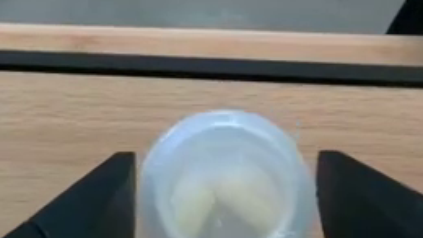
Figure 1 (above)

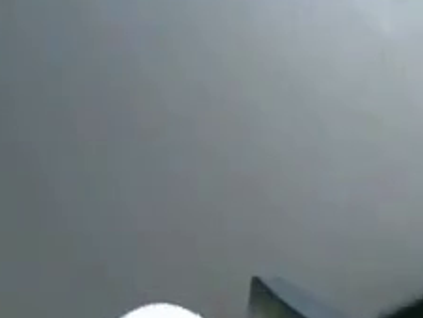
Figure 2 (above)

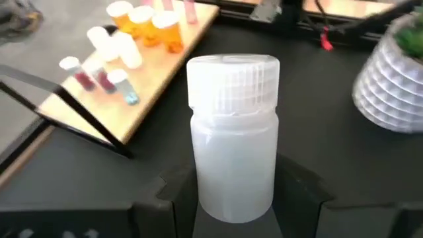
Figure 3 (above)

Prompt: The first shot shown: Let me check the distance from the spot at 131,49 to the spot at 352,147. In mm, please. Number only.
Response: 105

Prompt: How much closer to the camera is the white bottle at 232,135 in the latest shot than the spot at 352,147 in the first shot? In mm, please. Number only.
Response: 83

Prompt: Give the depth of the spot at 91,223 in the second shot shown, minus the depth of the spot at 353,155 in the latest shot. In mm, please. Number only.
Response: -132

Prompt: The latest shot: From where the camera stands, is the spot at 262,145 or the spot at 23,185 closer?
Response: spot at 262,145

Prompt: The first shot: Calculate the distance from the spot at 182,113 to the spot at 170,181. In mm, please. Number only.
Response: 63

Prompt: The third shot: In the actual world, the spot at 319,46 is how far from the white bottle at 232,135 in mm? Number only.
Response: 489

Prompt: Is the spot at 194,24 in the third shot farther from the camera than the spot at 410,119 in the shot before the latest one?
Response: Yes.

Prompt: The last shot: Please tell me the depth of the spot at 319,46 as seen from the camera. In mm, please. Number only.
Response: 472

